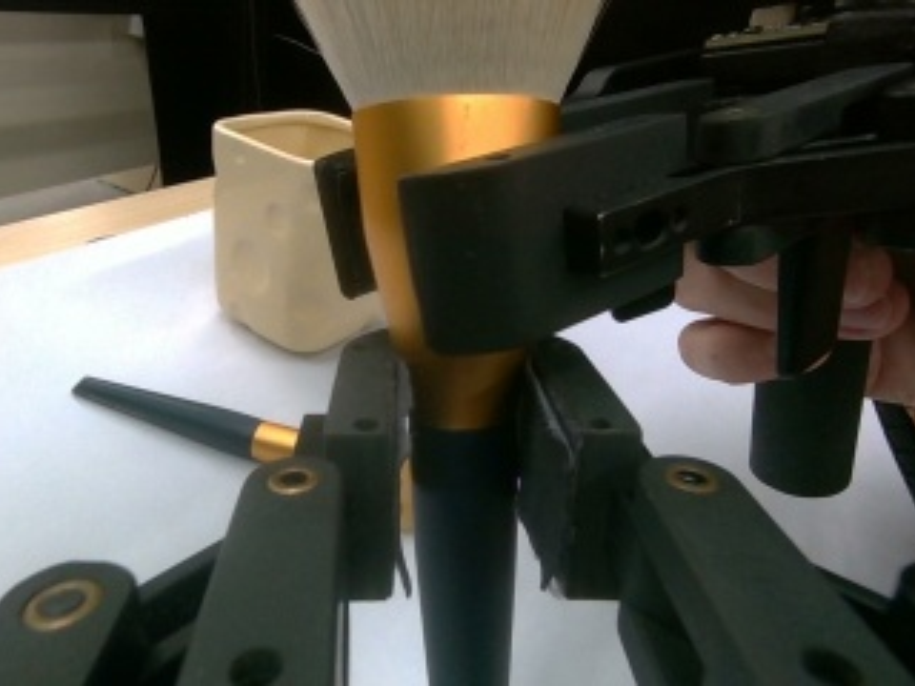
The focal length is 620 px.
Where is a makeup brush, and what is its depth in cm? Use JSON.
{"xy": [453, 67], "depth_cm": 6.8}
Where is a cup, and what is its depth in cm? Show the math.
Position in the image: (278, 284)
Endpoints: (268, 111), (306, 349)
Apparent span = √((306 - 268)² + (349 - 111)²) = 241 px
True span ≈ 12.9 cm
Depth = focal length · true span / apparent span = 620 · 12.9 / 241 = 33.2 cm
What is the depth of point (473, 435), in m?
0.080
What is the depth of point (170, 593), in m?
0.065
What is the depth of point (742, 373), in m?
0.148
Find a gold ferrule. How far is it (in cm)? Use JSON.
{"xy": [430, 132], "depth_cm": 6.9}
